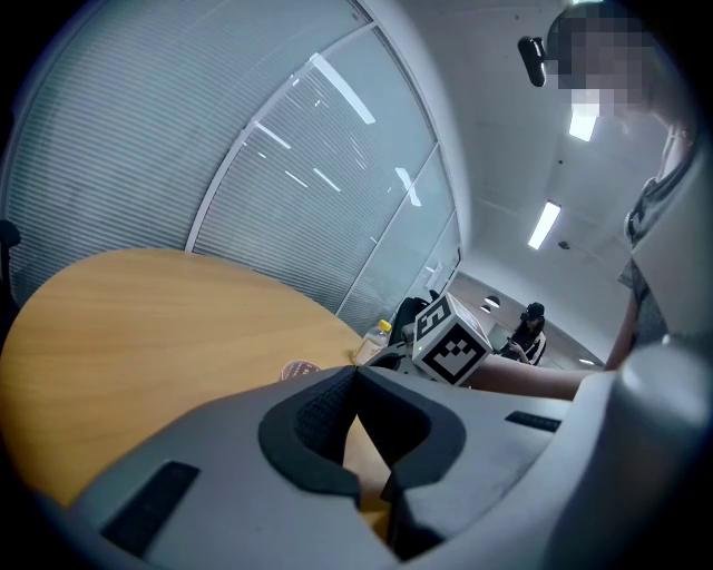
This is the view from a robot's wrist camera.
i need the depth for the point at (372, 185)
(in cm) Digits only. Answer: 103.1
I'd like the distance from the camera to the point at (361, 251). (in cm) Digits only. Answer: 127.5
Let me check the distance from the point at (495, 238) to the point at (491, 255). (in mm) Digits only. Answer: 428
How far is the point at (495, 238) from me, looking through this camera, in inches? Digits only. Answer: 126.9
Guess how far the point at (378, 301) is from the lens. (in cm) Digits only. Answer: 181.2
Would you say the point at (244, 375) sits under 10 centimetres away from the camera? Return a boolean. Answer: False
